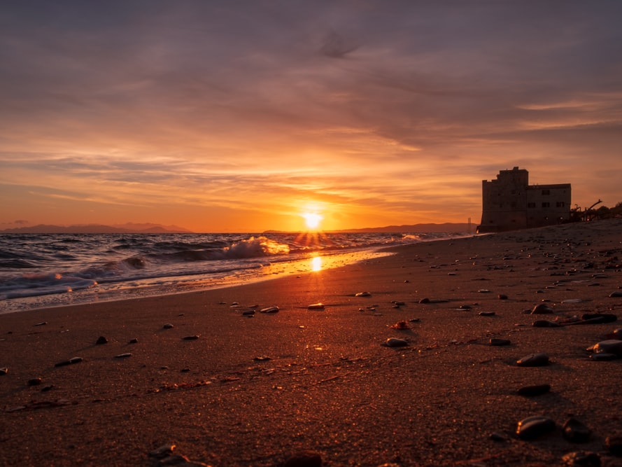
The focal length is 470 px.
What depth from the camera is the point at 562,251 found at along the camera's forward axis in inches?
528

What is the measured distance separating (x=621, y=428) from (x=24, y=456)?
2449 mm

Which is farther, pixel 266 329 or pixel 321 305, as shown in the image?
pixel 321 305

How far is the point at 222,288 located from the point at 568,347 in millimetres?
7114

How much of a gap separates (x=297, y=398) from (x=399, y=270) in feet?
30.1

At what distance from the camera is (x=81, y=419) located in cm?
240

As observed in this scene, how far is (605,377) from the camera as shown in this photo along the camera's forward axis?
2441mm

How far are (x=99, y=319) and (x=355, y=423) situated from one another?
15.8ft

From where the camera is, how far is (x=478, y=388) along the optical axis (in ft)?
8.06

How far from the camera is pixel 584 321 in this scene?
12.7ft

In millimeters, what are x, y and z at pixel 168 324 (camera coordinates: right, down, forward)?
(-1580, 1013, 5234)

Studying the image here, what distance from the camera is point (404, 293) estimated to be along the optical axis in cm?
710

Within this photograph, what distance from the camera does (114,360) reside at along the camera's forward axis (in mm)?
3736

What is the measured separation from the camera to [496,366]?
283 cm

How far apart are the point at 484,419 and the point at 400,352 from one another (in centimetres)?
132

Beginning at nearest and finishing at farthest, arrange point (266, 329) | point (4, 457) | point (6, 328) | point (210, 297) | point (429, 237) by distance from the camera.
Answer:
point (4, 457)
point (266, 329)
point (6, 328)
point (210, 297)
point (429, 237)

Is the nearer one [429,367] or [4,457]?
[4,457]

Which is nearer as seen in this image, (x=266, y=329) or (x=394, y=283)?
(x=266, y=329)

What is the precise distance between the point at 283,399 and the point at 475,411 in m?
0.96

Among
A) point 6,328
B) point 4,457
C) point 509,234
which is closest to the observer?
point 4,457

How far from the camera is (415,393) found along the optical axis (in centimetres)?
247

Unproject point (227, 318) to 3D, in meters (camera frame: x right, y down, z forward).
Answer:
(-0.99, 1.00, 5.55)

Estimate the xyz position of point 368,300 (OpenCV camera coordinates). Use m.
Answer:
(0.78, 0.92, 6.49)
